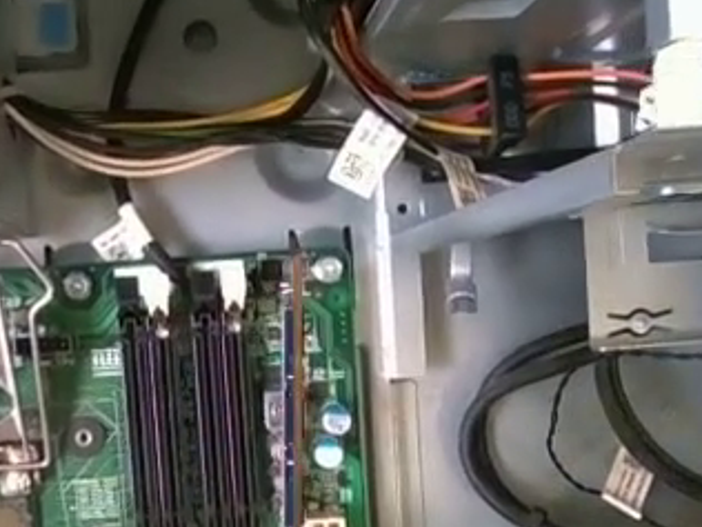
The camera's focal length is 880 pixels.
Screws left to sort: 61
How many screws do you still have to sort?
I still have 61 screws to sort.
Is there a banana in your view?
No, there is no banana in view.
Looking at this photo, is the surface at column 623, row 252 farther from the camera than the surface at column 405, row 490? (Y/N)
N
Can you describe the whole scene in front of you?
A green circuit board with dark memory slots sits in the lower left of a grey metal case. Bundles of coloured wires run across the top, some with white labels attached. On the right there are metal brackets and a loop of black cable.
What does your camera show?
It shows the inside of an open computer case, with a green circuit board, bundled cables and metal brackets.
